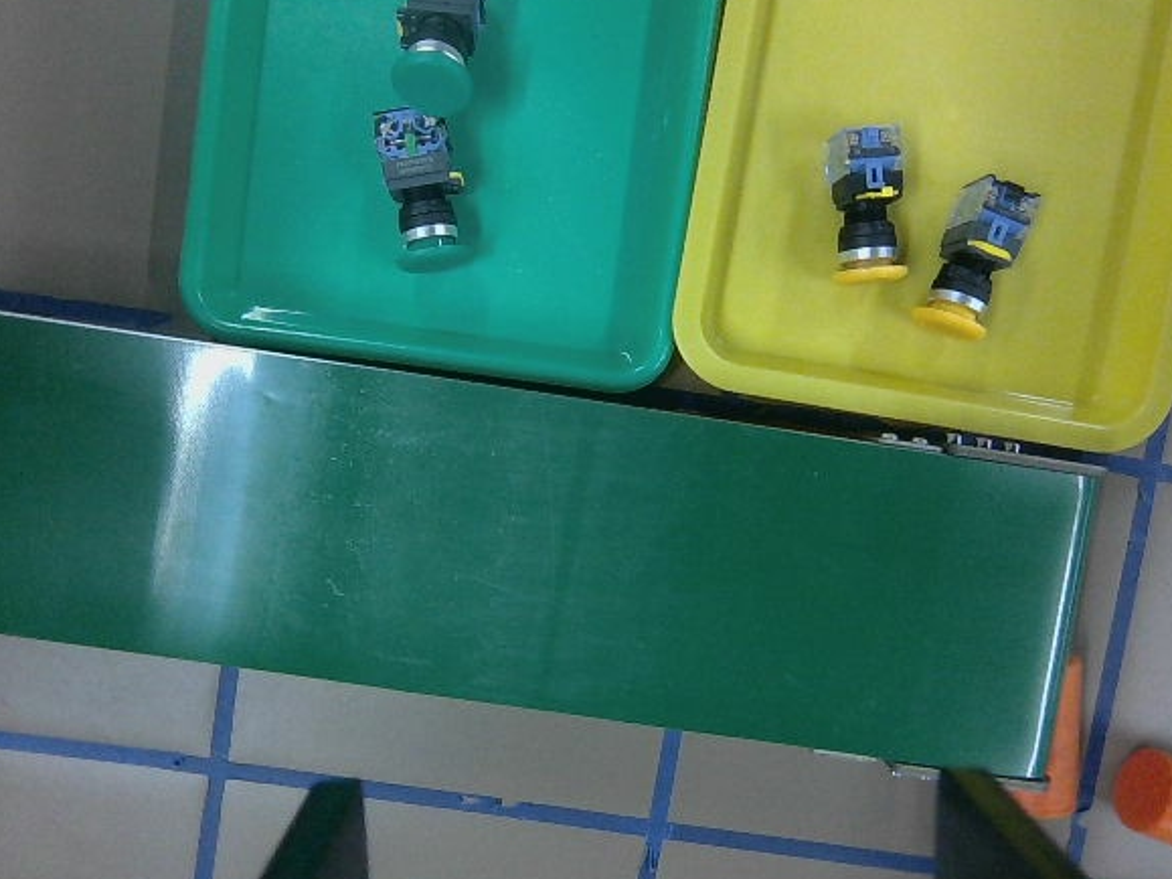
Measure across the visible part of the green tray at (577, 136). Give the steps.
True size ≈ 24.9 cm
Edges: (199, 123), (691, 184)
Size in pixels = √((691 - 199)² + (184 - 123)²) = 496 px
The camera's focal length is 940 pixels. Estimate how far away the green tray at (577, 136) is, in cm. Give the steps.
Distance = focal length × true size / size in pixels = 940 × 24.9 / 496 = 47.2 cm
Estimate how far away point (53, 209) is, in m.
0.500
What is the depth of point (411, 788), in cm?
52.5
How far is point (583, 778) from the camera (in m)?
0.526
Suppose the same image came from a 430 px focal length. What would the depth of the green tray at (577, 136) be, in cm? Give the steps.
Distance = focal length × true size / size in pixels = 430 × 24.9 / 496 = 21.6 cm
